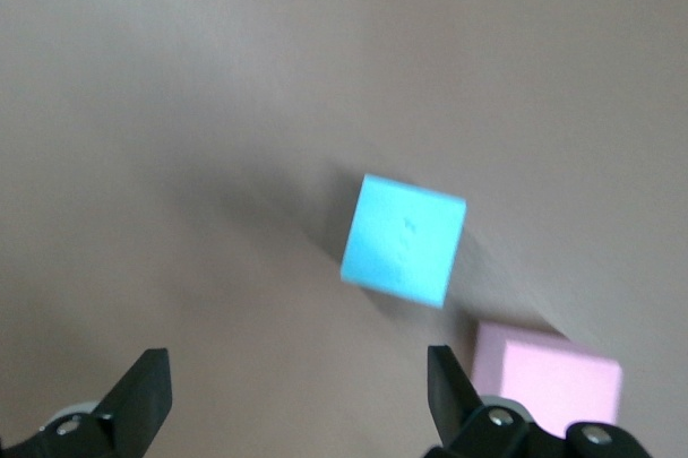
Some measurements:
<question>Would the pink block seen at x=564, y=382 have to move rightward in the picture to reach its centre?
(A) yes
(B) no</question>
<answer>B</answer>
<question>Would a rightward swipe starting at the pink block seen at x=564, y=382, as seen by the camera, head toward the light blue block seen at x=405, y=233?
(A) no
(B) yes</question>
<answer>A</answer>
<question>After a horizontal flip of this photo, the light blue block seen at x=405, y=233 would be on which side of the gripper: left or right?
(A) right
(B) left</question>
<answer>B</answer>
